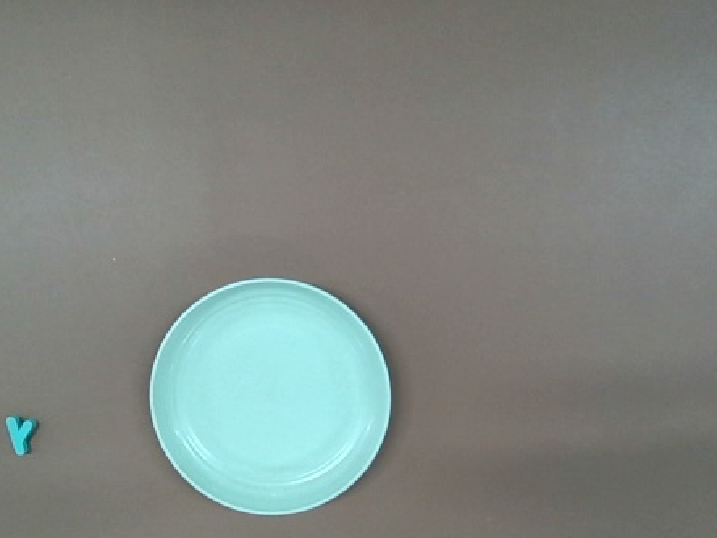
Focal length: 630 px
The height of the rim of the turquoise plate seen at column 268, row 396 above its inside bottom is 1.9 cm.
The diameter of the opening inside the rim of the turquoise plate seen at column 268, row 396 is 18.9 cm.
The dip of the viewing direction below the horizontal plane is 89 degrees.
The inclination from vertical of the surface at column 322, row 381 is 88 degrees.
